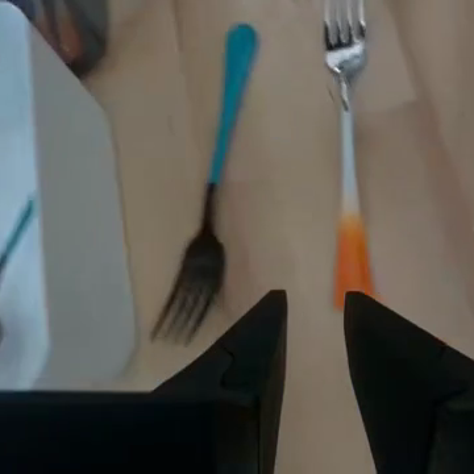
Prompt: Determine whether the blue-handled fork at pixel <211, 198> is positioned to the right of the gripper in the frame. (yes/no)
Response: No

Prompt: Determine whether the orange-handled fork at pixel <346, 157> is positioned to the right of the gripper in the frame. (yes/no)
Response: Yes

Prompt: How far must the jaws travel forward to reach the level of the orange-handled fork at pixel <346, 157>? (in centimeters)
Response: Measured along the approach axis, the fingertips are short of the orange-handled fork at pixel <346, 157> by 14.3 centimeters.

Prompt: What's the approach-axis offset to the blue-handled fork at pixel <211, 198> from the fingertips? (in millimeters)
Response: Counting only the direction the gripper points, the blue-handled fork at pixel <211, 198> is ahead of the jaw tips by 146 millimeters.

